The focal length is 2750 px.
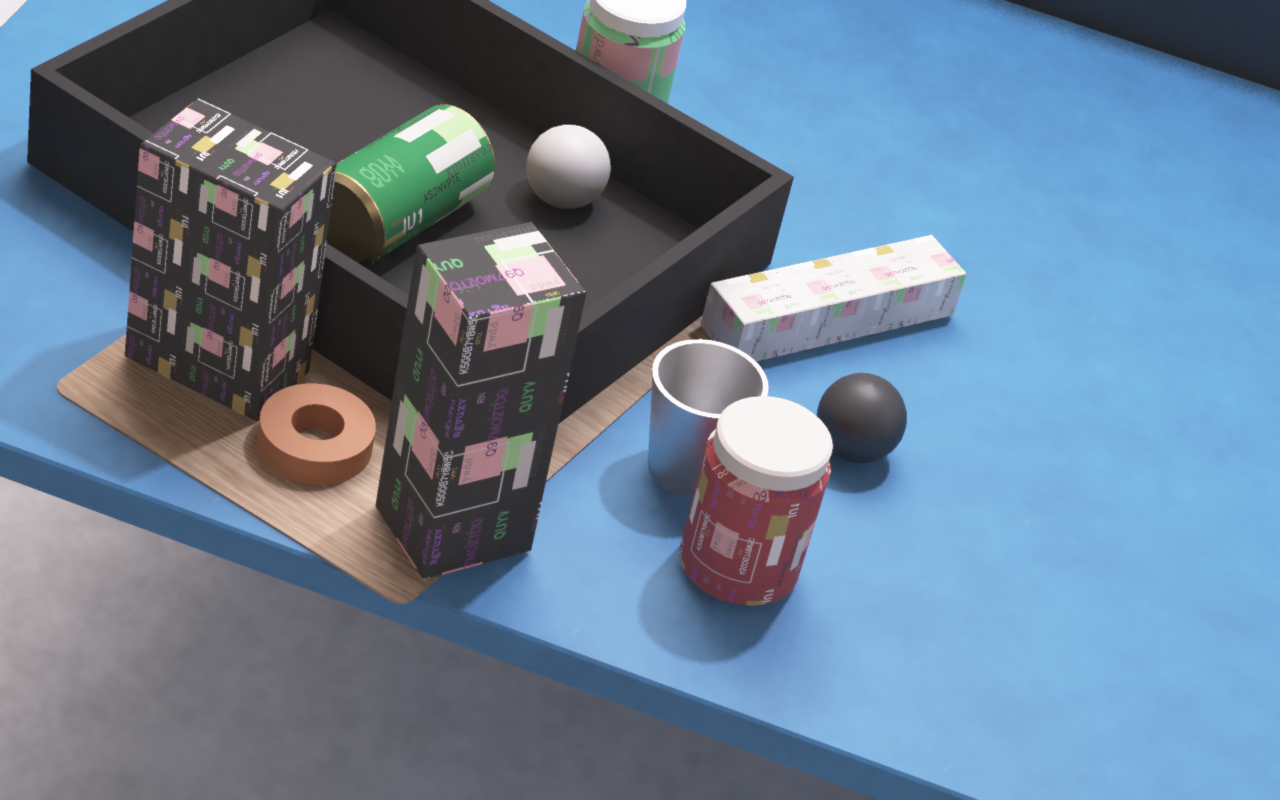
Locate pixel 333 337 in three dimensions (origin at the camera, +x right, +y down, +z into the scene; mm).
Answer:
(-190, -39, 1705)

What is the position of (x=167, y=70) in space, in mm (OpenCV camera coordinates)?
(-321, -224, 1871)

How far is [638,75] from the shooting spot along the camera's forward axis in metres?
1.887

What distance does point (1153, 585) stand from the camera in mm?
1700

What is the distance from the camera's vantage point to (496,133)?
192.3 cm

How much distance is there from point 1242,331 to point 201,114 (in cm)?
75.0

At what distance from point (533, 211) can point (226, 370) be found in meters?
0.298

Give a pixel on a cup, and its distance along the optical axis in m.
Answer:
(694, 405), 1.704 m

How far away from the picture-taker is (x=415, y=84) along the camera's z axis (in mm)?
1950

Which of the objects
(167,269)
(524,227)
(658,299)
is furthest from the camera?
(658,299)

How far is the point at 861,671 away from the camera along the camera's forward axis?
159.9cm

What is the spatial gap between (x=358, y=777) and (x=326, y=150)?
2.125 ft

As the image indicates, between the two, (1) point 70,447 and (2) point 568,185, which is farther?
(2) point 568,185

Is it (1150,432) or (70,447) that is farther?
(1150,432)

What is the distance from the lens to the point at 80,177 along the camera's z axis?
1.784m

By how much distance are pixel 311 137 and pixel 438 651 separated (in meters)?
0.677

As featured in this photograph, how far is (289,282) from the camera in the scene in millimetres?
1613

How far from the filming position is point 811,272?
1811mm
